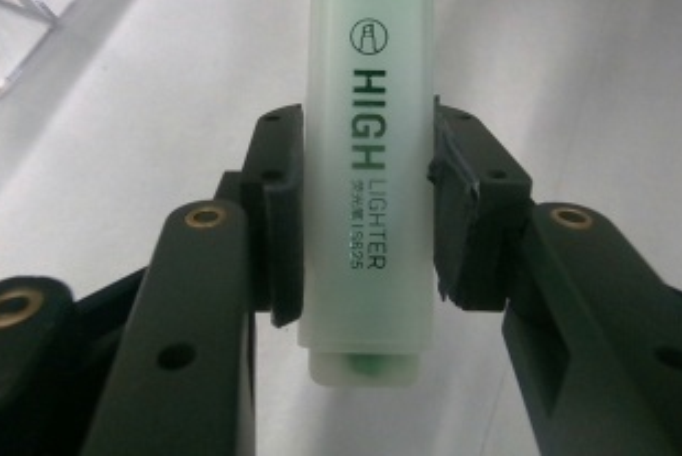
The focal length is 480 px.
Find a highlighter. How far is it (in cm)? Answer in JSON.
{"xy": [364, 333], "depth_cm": 8.1}
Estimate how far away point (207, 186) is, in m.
0.166
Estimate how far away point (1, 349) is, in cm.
5.2
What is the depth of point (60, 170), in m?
0.171
